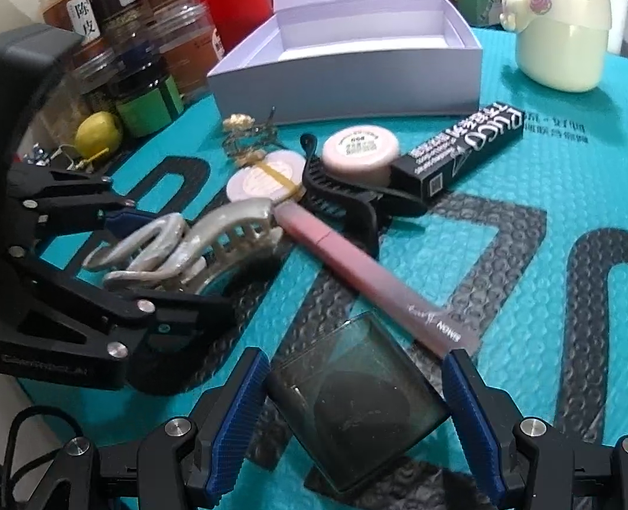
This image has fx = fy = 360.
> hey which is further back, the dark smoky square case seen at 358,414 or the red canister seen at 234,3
red canister
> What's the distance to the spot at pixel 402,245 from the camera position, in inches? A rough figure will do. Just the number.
7
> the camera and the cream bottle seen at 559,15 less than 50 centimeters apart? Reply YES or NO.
YES
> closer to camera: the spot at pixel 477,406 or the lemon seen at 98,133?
spot at pixel 477,406
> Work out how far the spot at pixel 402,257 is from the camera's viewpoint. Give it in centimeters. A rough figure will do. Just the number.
18
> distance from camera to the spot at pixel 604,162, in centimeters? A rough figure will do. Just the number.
19
